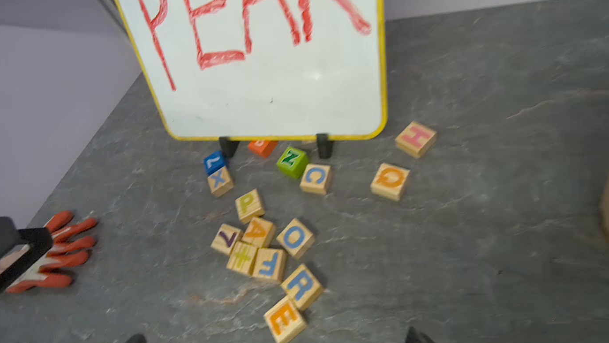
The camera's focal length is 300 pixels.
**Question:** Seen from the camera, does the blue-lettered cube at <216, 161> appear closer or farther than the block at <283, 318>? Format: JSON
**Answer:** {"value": "farther"}

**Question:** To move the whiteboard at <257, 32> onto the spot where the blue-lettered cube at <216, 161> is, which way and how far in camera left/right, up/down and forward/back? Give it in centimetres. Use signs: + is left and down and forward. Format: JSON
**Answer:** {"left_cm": 6.5, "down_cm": 12.9, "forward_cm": 9.4}

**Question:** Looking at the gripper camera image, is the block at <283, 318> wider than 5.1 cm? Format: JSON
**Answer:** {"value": false}

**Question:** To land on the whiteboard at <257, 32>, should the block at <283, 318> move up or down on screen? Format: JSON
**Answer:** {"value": "up"}

